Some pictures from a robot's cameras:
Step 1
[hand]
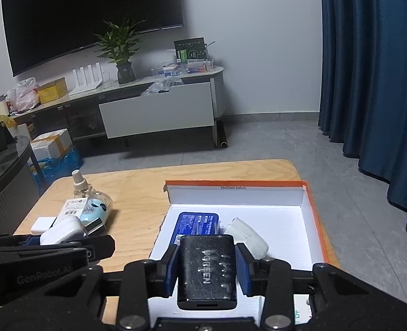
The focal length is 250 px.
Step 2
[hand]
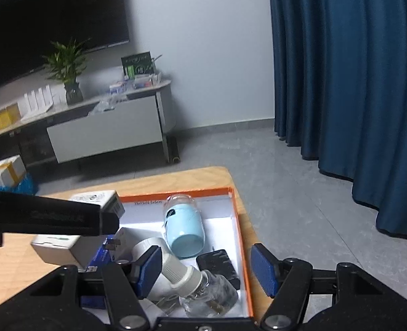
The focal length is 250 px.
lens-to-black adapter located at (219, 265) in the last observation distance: 24 cm
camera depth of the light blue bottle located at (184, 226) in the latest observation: 27 cm
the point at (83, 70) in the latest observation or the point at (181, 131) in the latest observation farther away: the point at (181, 131) in the latest observation
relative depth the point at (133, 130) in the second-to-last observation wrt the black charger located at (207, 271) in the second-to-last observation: 119 cm
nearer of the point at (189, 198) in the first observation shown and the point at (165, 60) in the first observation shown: the point at (189, 198) in the first observation shown
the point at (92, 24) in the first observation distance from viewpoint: 132 cm
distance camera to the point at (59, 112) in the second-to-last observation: 137 cm
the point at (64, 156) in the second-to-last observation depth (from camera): 132 cm
